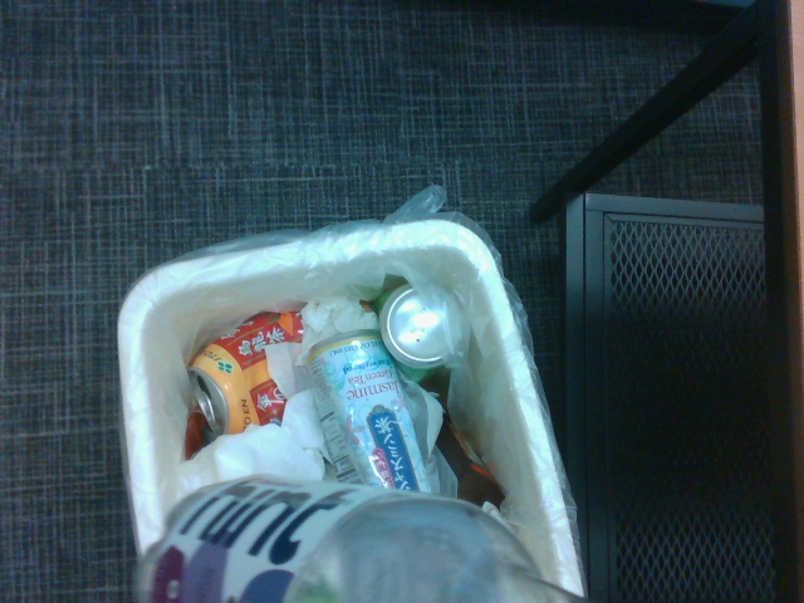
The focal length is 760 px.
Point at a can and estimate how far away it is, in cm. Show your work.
Location: (235, 392)
Endpoints: (239, 327), (263, 424)
Apparent span = √((263 - 239)² + (424 - 327)²) = 100 px
Physical span ≈ 7.2 cm
Distance = focal length · physical span / apparent span = 760 · 7.2 / 100 = 54.7 cm
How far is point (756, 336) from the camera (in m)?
0.805
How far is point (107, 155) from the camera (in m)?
0.823
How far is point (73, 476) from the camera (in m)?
0.773
